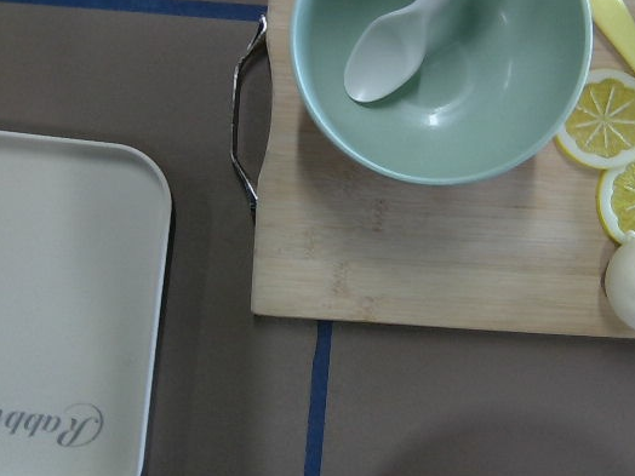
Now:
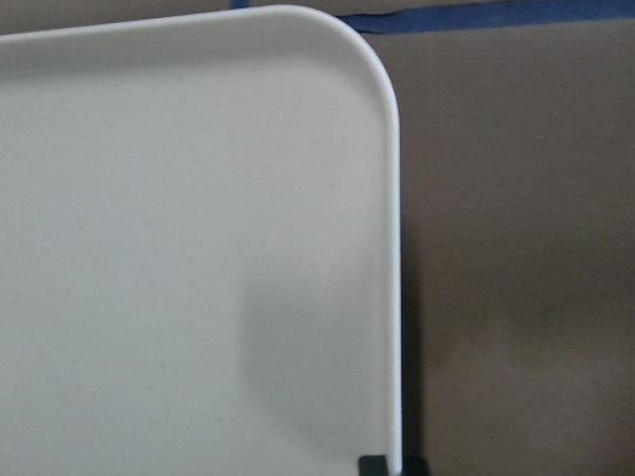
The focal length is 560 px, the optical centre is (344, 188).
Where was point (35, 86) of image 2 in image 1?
out of view
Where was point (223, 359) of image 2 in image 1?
out of view
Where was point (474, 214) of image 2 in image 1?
out of view
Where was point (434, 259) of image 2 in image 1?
out of view
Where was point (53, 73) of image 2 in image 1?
out of view
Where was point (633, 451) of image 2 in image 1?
out of view
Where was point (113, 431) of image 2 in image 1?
out of view
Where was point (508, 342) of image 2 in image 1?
out of view
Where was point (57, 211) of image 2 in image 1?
out of view
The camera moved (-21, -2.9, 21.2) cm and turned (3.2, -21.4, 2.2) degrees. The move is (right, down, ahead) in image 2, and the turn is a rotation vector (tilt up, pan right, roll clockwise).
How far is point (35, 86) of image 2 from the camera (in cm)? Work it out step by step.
Same point in image 1: out of view, so can't triangulate
Depth by eye ≈ 22.3 cm
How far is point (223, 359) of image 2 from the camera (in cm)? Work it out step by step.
Same point in image 1: out of view, so can't triangulate
Depth by eye ≈ 19.9 cm
